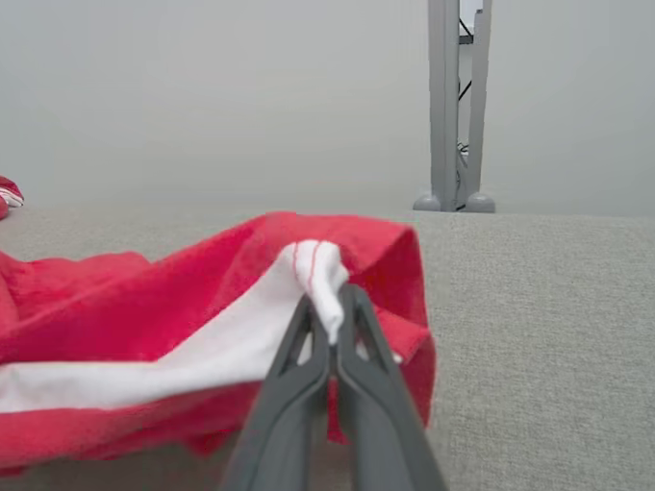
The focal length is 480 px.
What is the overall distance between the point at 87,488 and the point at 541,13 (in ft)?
1.856

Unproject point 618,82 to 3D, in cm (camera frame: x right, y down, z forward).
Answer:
(32.1, -18.0, 51.0)

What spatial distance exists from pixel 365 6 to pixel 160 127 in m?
0.351

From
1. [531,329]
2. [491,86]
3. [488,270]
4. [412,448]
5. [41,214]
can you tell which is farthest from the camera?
[491,86]

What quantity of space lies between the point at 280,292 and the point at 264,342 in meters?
0.013

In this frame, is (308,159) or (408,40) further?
(308,159)

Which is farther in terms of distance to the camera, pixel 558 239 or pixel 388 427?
pixel 558 239

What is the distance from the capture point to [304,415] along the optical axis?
0.071 m

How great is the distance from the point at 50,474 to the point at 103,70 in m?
0.613

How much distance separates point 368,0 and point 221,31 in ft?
0.635

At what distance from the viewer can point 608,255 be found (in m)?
0.305

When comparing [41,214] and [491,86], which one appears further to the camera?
[491,86]

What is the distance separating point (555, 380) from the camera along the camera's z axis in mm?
221

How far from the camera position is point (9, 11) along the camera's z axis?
64.6 cm

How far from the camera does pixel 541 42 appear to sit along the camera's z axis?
0.513m

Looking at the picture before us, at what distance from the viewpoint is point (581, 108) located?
21.23 inches

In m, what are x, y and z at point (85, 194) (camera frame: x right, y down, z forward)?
(-0.424, -0.089, 0.821)

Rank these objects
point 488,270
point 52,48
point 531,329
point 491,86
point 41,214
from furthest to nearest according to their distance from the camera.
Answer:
1. point 52,48
2. point 491,86
3. point 41,214
4. point 488,270
5. point 531,329

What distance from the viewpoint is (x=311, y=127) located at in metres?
0.637

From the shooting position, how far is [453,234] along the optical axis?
0.348m

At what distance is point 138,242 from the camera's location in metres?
0.385

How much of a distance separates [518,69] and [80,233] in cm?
49.5

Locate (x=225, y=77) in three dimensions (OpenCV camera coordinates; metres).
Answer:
(-0.138, -0.227, 0.627)
